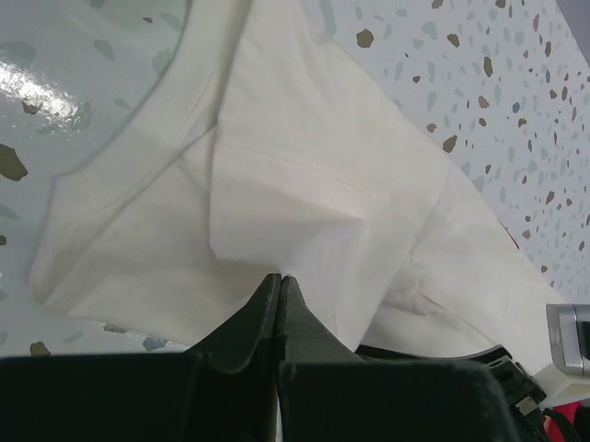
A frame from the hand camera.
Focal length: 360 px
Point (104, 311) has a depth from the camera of 21.0 cm.
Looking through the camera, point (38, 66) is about 18.5 cm away.
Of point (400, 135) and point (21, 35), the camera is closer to point (21, 35).
